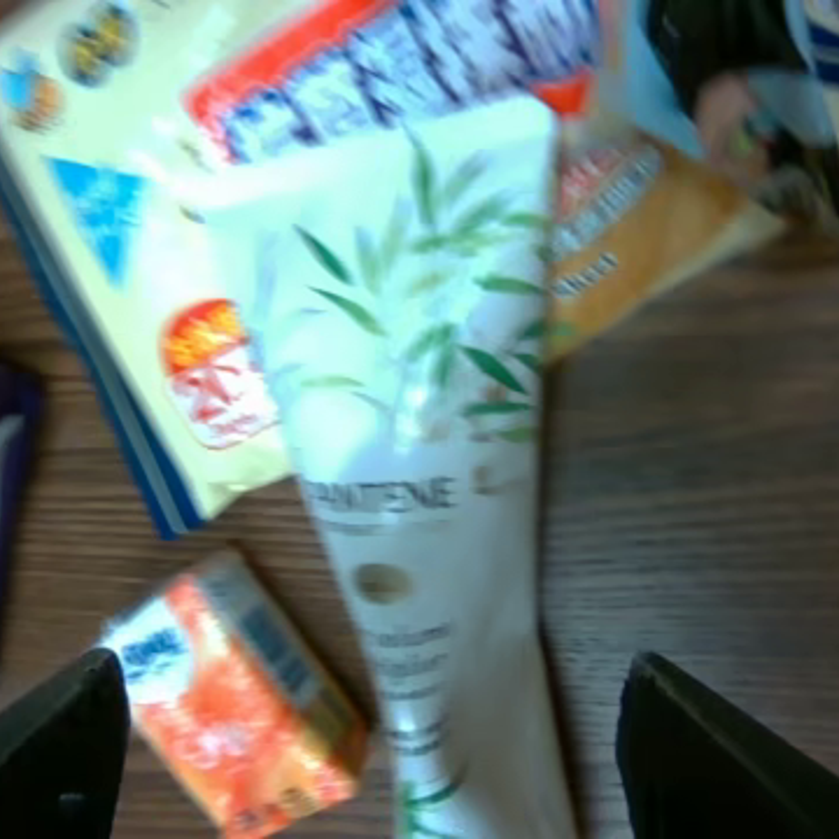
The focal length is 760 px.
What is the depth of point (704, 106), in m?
0.117
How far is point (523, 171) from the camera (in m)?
0.133
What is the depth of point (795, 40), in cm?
11.0
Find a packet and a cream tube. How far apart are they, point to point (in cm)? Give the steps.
Packet: pixel (248, 721), depth ≈ 20.1 cm
Cream tube: pixel (378, 234), depth ≈ 14.3 cm
Offset in the image plane ≈ 12.0 cm
Depth offset = 20.1 - 14.3 = 5.8 cm
Distance = sqrt(offset in the image plane^2 + depth offset^2) = sqrt(12.0^2 + 5.8^2) = 13.3 cm
